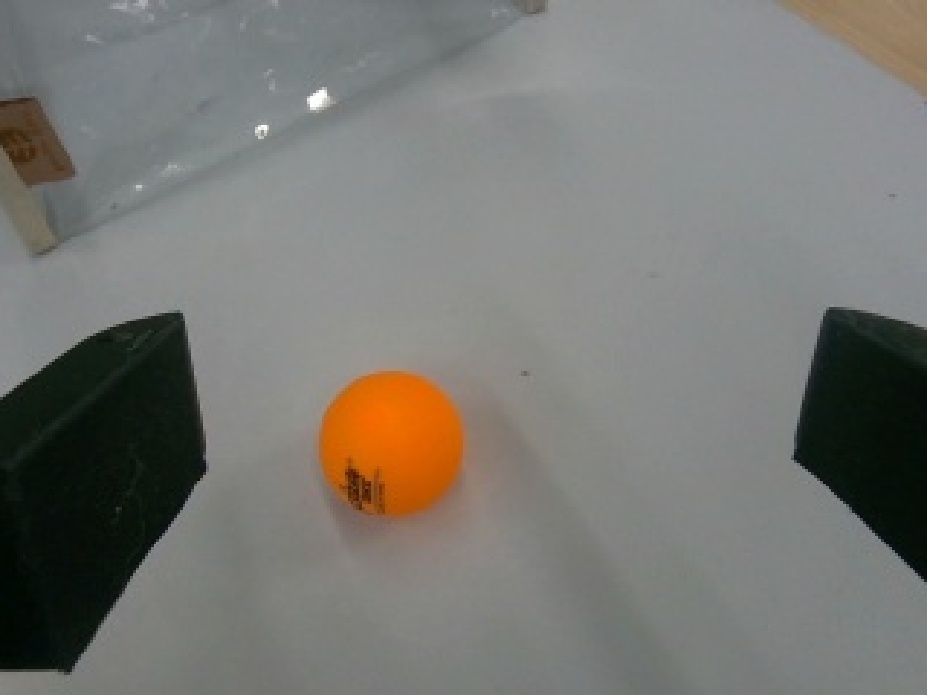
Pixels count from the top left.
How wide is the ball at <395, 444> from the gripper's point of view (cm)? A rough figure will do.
4
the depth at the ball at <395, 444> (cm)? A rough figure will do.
16
